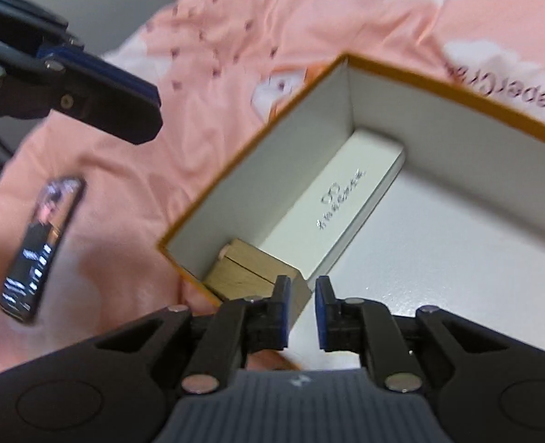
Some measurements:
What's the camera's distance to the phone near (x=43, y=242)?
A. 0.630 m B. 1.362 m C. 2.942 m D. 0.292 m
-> D
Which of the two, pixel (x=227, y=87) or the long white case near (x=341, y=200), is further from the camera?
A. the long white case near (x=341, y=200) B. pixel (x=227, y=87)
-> B
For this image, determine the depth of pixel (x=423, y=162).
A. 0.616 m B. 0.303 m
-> B
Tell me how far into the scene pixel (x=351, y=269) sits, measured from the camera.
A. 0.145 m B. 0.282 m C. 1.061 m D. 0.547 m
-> B
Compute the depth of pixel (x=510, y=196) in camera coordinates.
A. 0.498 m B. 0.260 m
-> B
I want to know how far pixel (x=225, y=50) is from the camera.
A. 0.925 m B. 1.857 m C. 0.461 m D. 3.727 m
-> C
